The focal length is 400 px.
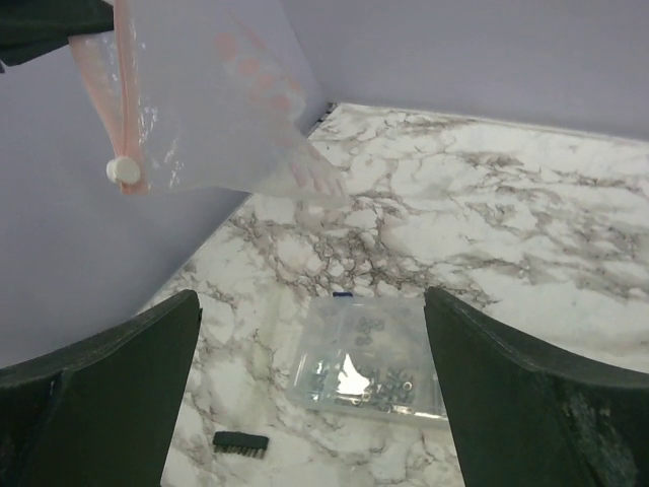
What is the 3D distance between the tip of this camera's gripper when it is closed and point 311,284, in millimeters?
444

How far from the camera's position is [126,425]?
0.095m

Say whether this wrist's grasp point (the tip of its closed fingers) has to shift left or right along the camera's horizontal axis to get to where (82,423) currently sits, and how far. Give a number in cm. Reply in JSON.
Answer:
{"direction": "left", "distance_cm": 4.2}

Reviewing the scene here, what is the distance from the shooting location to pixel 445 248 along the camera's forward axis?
0.534 meters

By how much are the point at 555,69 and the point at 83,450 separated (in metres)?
0.630

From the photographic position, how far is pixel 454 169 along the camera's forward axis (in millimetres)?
615

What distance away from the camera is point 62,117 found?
0.588m

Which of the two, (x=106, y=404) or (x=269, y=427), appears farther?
(x=269, y=427)

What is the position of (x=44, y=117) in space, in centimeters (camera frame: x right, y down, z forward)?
(-41.3, -18.7, 57.4)

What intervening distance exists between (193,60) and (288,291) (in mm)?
383

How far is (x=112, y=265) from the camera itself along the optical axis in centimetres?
70.8

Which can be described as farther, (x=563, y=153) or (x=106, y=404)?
(x=563, y=153)

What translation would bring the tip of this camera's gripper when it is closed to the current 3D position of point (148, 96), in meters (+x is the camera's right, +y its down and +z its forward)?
(-0.107, -0.114, 0.101)

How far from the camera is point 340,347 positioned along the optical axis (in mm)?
500

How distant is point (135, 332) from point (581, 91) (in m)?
0.617

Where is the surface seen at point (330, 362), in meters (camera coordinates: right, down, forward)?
(0.004, 0.145, 0.493)

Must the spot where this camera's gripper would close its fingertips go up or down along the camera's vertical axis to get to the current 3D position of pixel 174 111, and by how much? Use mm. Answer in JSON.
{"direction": "up", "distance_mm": 109}

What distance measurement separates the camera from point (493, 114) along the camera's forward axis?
646mm

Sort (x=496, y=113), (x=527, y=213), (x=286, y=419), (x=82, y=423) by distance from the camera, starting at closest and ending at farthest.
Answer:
(x=82, y=423) < (x=286, y=419) < (x=527, y=213) < (x=496, y=113)

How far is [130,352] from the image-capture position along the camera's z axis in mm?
97

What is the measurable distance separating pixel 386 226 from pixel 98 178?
0.474 meters

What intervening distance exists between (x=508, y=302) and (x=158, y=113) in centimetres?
40.4

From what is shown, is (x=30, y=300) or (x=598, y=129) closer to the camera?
(x=598, y=129)

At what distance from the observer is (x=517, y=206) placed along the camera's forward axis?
52.9cm

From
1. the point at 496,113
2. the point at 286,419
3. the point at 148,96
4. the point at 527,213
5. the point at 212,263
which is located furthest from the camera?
the point at 212,263

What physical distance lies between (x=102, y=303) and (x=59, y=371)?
2.429 ft

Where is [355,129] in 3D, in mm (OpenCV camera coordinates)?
(56, -231, 791)
